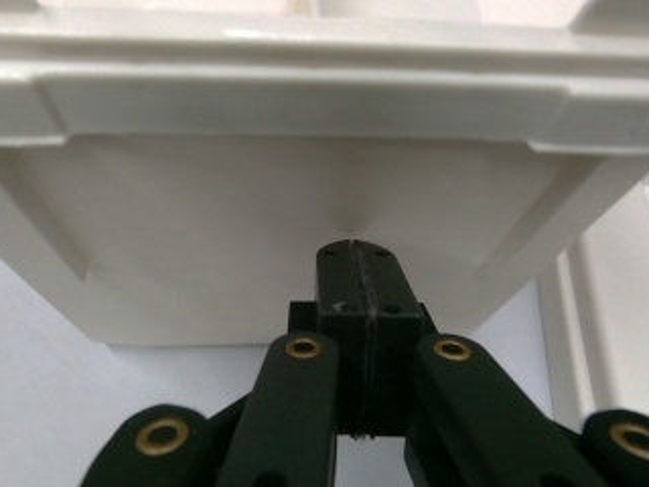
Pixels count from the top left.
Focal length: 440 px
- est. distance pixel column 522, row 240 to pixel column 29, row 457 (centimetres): 17.1
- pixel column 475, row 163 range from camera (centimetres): 7.8
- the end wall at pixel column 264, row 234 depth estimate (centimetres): 9.1
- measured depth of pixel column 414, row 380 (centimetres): 7.2
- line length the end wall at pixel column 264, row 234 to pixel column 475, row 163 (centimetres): 4.3
